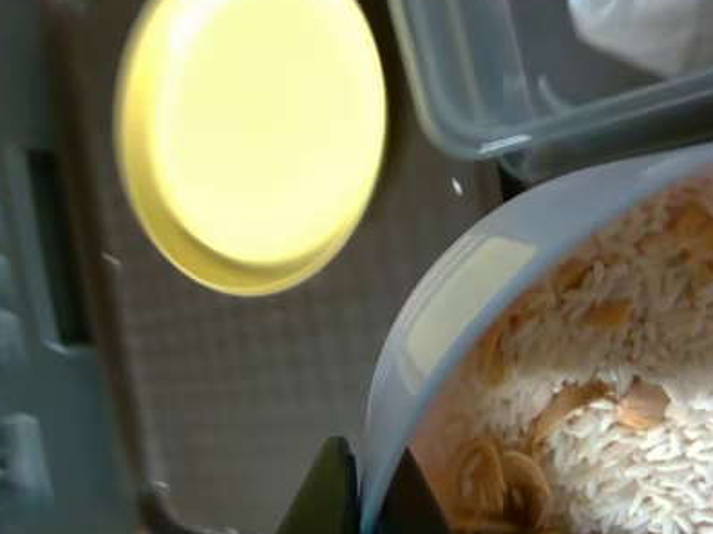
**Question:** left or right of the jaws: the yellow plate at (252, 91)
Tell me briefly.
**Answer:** Left, as far as I can tell.

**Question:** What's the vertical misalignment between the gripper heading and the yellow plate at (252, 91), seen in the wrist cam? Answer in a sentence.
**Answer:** You need 2.5 cm up.

